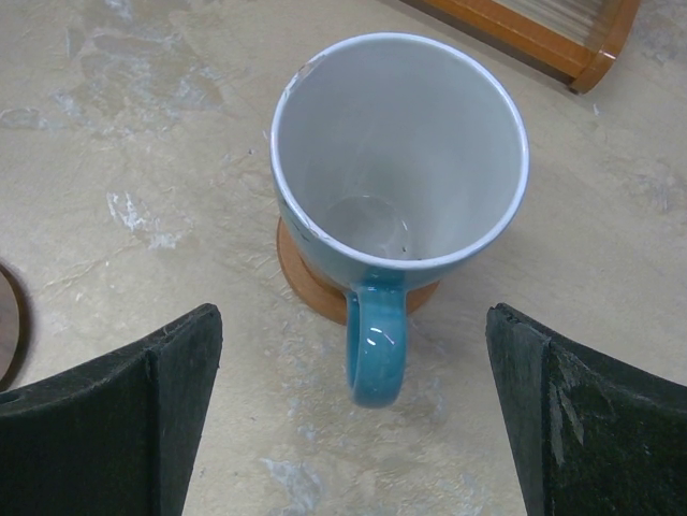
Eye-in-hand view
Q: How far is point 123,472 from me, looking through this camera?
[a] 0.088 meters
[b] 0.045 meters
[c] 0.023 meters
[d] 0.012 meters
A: a
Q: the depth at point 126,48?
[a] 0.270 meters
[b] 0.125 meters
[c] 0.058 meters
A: a
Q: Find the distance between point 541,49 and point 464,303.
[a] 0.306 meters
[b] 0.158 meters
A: b
